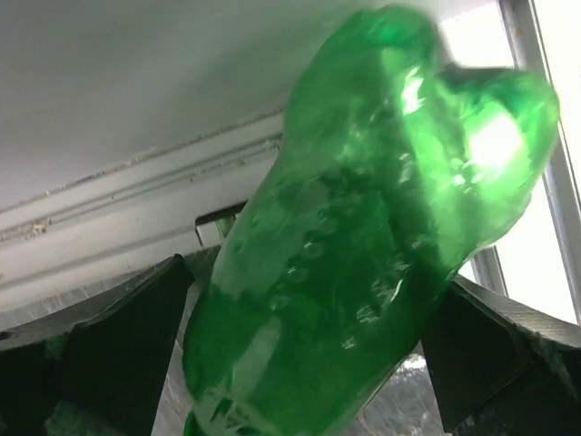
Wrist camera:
Input: How far does point (266, 370) lie from the point of view of this shot? In cm, please.
Output: 9.5
Input: Find how much deeper point (184, 270) is than point (268, 221) in this image. In cm, please.
Output: 4.7
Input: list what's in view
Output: A shiny green translucent object, two dark gripper fingers, a pale panel with a ridged edge, and a grey surface.
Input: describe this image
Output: A close-up from a gripper camera shows a glossy, translucent green object between two dark fingers, with a pale panel and a grey surface behind it.
Input: What's the depth of the point at (353, 236) in this frame? In cm, please.
Output: 8.9
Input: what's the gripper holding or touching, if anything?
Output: It appears to be holding a shiny, translucent green object between its fingers.
Input: Is the camera more than 18 cm away from point (313, 383)?
Output: no
